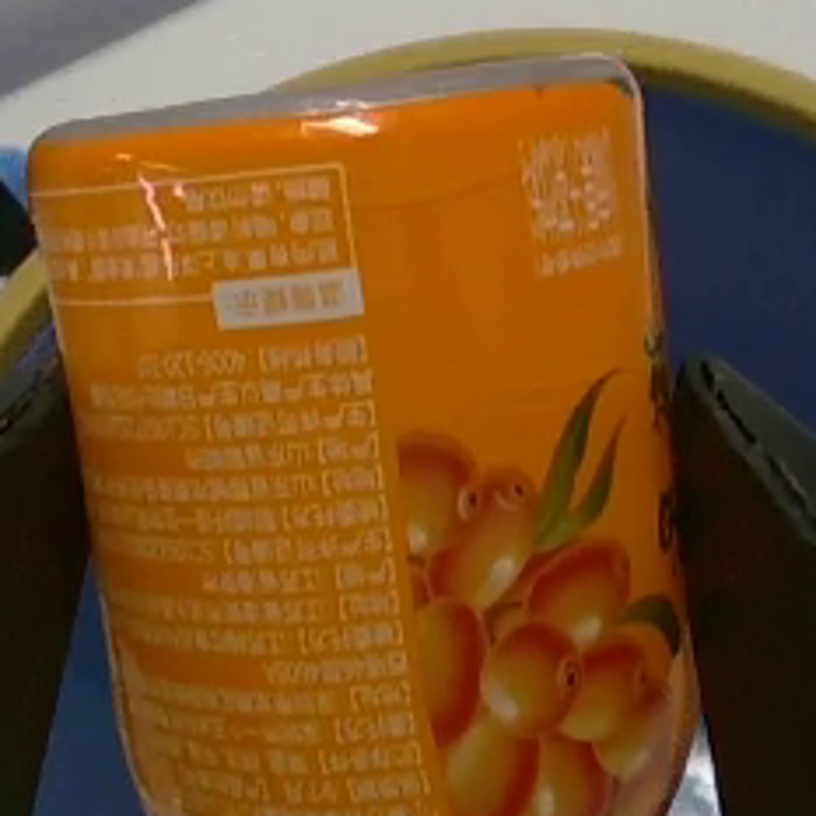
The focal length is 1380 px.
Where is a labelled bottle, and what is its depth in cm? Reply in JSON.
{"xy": [358, 316], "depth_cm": 11.4}
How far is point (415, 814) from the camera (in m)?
0.119
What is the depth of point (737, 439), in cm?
11.9
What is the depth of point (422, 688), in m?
0.118
